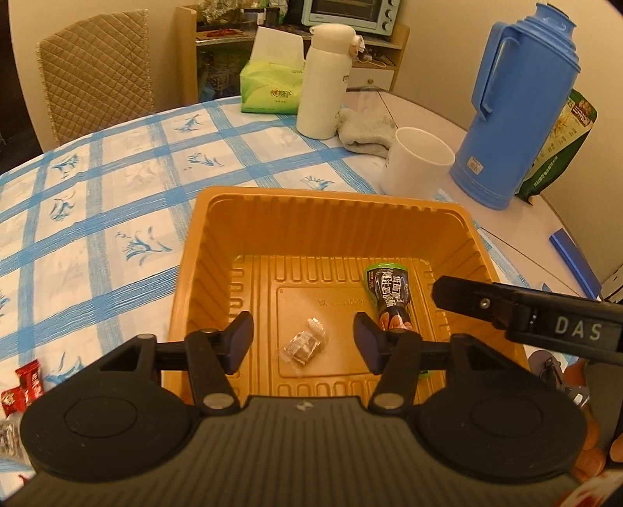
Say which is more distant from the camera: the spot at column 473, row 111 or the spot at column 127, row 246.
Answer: spot at column 473, row 111
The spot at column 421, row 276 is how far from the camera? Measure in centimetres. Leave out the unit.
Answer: 30.1
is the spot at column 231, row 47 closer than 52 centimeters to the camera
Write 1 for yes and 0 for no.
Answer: 0
